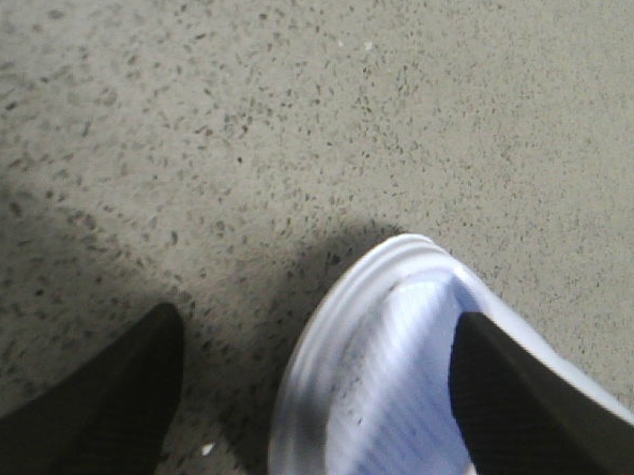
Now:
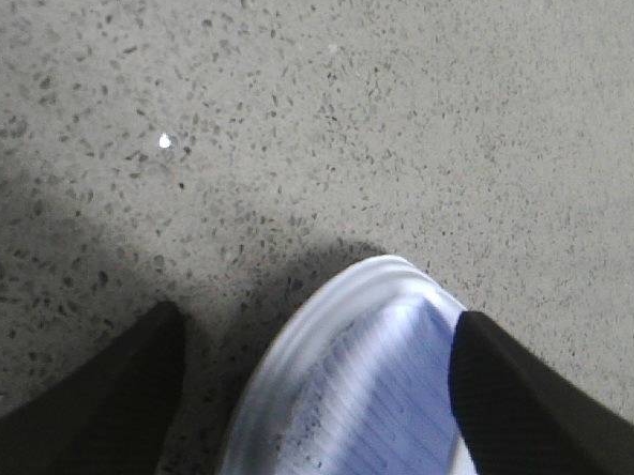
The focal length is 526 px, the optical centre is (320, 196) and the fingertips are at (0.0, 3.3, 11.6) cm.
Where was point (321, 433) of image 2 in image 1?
[362, 390]
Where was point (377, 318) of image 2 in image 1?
[409, 291]
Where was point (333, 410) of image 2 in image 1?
[372, 371]
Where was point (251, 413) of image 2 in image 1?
[300, 373]
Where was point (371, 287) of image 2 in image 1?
[402, 261]
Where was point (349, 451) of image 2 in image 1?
[384, 414]
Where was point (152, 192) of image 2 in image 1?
[216, 163]
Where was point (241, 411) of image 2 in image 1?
[290, 373]
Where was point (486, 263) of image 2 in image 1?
[503, 256]
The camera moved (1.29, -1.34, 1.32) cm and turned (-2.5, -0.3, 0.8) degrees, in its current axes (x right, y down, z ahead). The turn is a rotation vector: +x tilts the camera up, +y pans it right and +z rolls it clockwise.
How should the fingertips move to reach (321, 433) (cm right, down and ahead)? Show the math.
In image 1: (362, 390)
Lens distortion: small
Without the rotation = (362, 390) rotated by (2.5, 0.3, -0.8) degrees = (367, 364)
Shift in y = 364 - 433 = -69 px
Pixels from centre = 364 - 196 = 168 px
Depth = (focal length * move down - pixels from centre * move ahead) / shift = (526 * (-1.34) - 168 * 1.32) / (-69) = (-704.84 - 221.76) / (-69) = -926.6 / (-69) = 13.4 cm
Right of the camera = (x - centre x) * depth / focal length = (321 - 320) * 13.4 / 526 = 0.0 cm
Down from the camera = (y - centre y) * depth / focal length = (433 - 196) * 13.4 / 526 = 6.0 cm
Offset = (right, down, depth) - fingertips = (0.0, 6.0, 13.4) - (0.0, 3.3, 11.6) = (0.0, 2.7, 1.8) cm
If I closed now, would that point be between the fingertips? no
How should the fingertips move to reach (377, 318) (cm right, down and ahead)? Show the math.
In image 1: (409, 291)
Lens distortion: small
Without the rotation = (409, 291) rotated by (2.5, 0.3, -0.8) degrees = (412, 266)
Shift in y = 266 - 318 = -52 px
Pixels from centre = 266 - 196 = 70 px
Depth = (focal length * move down - pixels from centre * move ahead) / shift = (526 * (-1.34) - 70 * 1.32) / (-52) = (-704.84 - 92.4) / (-52) = -797.24 / (-52) = 15.3 cm
Right of the camera = (x - centre x) * depth / focal length = (377 - 320) * 15.3 / 526 = 1.7 cm
Down from the camera = (y - centre y) * depth / focal length = (318 - 196) * 15.3 / 526 = 3.5 cm
Offset = (right, down, depth) - fingertips = (1.7, 3.5, 15.3) - (0.0, 3.3, 11.6) = (1.7, 0.2, 3.7) cm
If I closed now, would that point be between the fingertips? no
